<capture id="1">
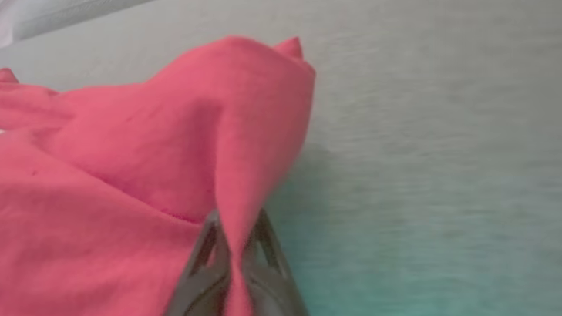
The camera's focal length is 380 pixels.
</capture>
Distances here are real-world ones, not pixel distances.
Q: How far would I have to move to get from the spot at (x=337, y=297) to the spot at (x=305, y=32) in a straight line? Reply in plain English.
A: I get 0.140m.
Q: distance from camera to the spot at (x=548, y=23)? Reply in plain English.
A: That's 0.174m.
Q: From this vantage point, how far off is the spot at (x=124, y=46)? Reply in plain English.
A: Approximately 0.244m.
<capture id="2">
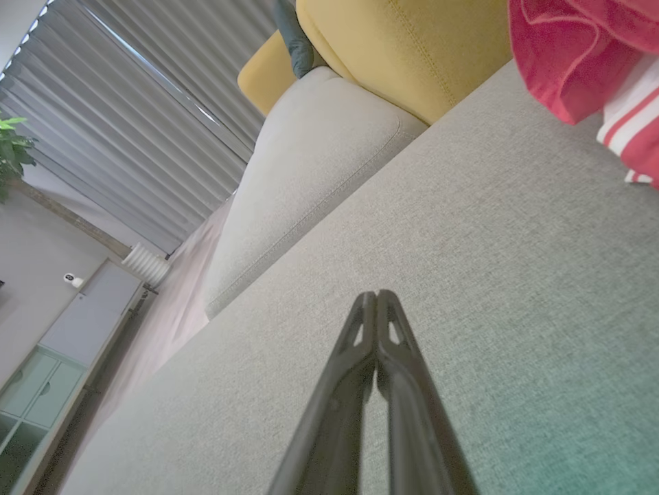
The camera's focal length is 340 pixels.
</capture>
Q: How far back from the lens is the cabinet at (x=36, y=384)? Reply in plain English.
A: Its depth is about 1.985m.
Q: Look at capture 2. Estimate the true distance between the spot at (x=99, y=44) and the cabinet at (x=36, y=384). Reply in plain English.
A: That's roughly 2.765m.
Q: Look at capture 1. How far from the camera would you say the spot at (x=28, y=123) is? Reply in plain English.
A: Somewhere near 0.161m.
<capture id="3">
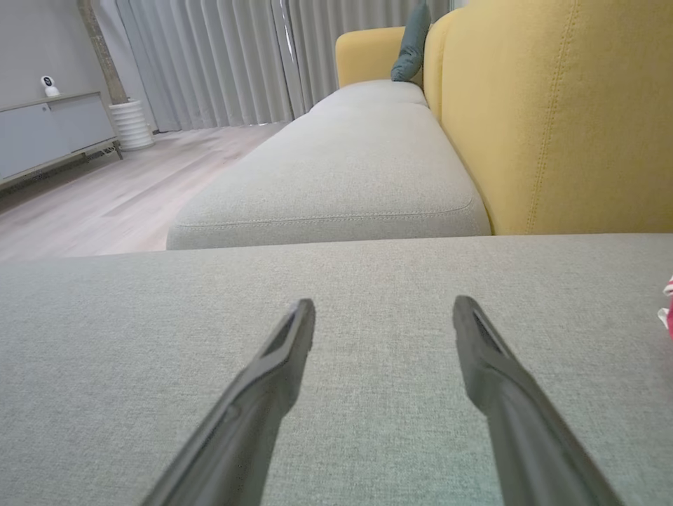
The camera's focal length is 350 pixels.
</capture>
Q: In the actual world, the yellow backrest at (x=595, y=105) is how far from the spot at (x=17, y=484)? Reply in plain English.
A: roughly 0.570m
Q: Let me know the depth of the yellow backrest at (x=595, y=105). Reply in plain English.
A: Its depth is about 0.366m.
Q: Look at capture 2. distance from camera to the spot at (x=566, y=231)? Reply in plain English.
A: 0.148m.
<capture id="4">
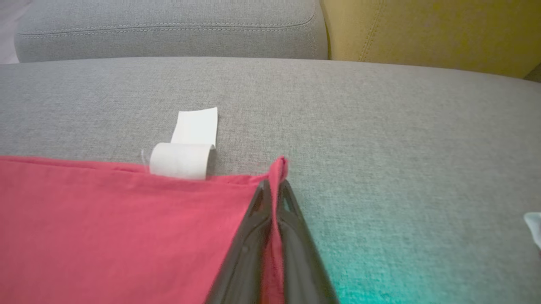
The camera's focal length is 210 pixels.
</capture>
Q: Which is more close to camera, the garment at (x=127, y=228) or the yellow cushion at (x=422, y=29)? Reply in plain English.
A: The garment, I think.
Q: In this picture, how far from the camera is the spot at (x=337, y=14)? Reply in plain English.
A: 0.340m from the camera.
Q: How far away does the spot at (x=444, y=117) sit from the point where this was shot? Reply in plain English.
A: Estimated at 0.145m.
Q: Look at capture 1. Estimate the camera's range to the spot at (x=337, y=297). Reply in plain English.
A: Somewhere near 0.108m.
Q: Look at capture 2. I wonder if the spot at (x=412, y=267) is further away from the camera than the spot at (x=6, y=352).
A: No
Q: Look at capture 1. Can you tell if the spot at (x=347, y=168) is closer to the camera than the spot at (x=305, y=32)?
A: Yes
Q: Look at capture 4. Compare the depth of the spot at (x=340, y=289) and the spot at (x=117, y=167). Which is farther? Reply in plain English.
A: It would be the spot at (x=117, y=167).
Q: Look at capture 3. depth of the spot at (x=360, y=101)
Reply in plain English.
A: Maybe 1.482m.
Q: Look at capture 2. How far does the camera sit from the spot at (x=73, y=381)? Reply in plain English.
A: Around 2.149m.
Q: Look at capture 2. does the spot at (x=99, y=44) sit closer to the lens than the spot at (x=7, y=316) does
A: No
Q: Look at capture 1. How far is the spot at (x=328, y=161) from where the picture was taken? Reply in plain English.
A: About 0.140m.
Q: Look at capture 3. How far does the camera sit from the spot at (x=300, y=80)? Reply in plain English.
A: It's about 3.473m away.
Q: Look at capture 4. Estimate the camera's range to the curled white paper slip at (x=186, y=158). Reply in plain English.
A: The depth is 0.104m.
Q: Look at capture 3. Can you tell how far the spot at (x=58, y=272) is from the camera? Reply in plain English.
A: Estimated at 0.418m.
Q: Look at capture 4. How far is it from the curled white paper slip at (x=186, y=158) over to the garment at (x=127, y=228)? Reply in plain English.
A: That's roughly 0.040m.
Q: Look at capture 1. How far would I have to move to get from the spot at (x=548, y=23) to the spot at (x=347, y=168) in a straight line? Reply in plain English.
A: They're about 0.113m apart.
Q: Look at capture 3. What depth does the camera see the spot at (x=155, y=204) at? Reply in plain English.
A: Around 1.815m.
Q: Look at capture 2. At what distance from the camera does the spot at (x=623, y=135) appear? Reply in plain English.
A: Looks like 0.122m.
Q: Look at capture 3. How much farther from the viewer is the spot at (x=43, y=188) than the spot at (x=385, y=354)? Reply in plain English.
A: By about 2.229m.
